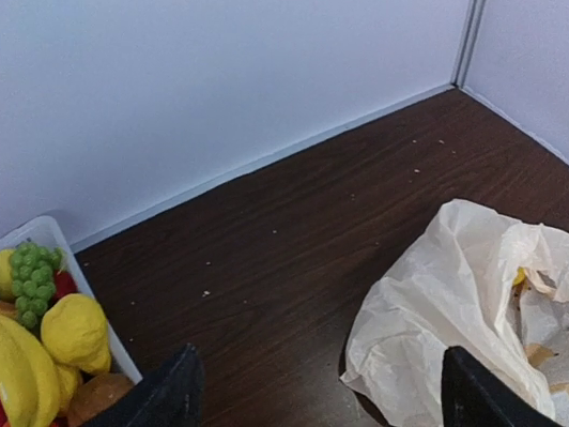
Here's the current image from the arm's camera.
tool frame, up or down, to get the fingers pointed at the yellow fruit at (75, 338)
down
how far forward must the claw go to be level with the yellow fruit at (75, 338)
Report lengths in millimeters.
109
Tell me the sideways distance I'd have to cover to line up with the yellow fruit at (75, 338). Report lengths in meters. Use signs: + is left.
+0.225
